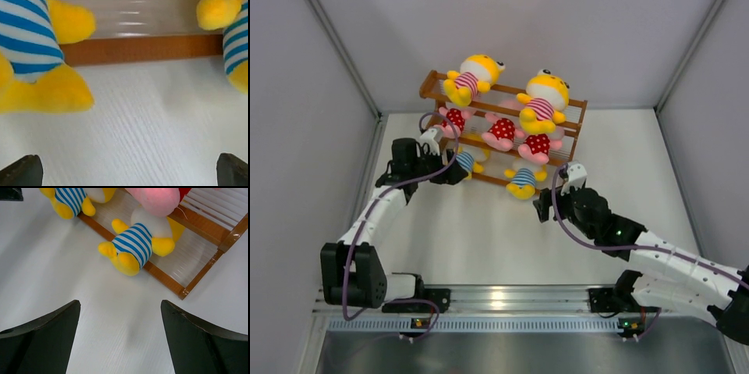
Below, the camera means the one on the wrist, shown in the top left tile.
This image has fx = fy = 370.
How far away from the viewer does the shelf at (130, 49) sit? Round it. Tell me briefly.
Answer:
It's 31 centimetres away.
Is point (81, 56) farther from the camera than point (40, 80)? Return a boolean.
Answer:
true
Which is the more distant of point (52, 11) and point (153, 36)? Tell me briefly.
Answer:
Looks like point (153, 36).
